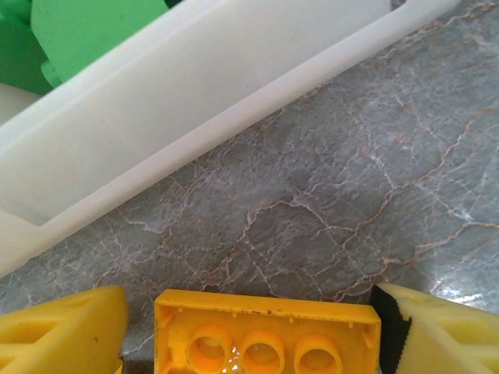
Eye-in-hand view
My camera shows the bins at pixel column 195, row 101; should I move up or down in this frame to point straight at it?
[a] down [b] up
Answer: [b] up
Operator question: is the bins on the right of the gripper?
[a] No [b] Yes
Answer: [a] No
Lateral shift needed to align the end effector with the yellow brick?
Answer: 0.5 cm to the right.
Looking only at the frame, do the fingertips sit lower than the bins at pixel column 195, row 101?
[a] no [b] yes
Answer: [b] yes
